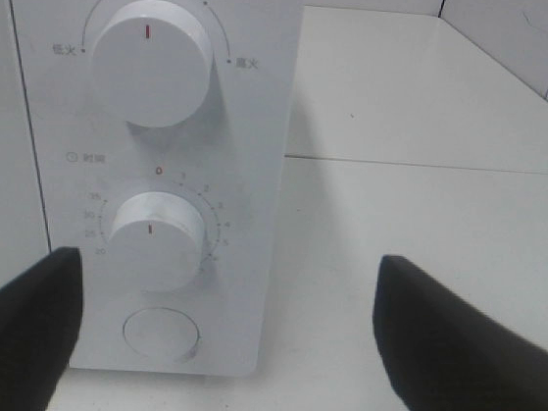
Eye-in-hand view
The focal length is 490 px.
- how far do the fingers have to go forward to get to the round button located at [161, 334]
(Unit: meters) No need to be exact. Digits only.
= 0.09
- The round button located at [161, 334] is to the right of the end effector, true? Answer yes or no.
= no
